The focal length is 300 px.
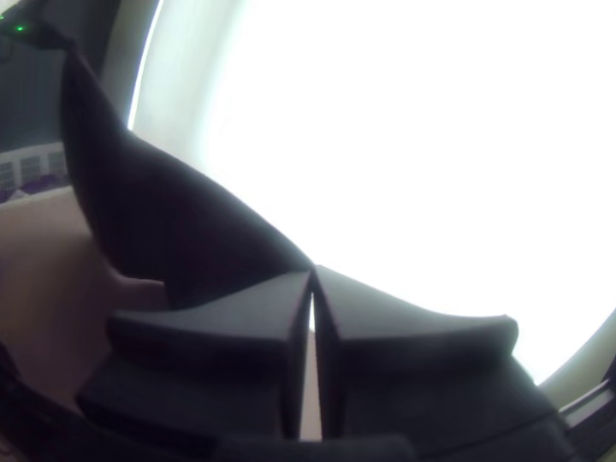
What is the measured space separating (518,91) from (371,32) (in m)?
0.355

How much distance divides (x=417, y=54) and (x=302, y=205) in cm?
47.6

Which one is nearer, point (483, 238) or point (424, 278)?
point (483, 238)

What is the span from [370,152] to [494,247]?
36.2cm

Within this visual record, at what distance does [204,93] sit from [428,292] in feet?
2.904

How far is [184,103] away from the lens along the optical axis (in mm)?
901

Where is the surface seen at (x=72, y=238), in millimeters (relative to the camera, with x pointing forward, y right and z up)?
(610, -639, -43)

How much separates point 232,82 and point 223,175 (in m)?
0.293

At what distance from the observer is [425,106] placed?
1.800 feet

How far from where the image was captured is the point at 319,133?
69.1cm

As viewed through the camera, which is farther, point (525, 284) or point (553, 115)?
point (525, 284)

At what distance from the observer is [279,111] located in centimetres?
72.8

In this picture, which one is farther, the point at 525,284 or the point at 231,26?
the point at 231,26

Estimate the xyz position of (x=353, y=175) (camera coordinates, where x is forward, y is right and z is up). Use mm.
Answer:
(680, 108, 129)

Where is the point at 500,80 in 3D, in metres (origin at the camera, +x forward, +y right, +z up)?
(0.449, 0.397, 0.296)

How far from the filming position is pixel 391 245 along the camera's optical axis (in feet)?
2.251

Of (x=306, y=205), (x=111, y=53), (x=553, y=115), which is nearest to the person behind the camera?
(x=553, y=115)

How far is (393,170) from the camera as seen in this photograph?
630mm

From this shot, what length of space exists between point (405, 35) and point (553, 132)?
15.21 inches

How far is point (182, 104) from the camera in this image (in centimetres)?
90.6

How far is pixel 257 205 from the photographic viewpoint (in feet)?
2.808

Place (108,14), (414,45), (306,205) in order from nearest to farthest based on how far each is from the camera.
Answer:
(414,45) < (306,205) < (108,14)

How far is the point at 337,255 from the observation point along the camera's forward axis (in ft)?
2.524
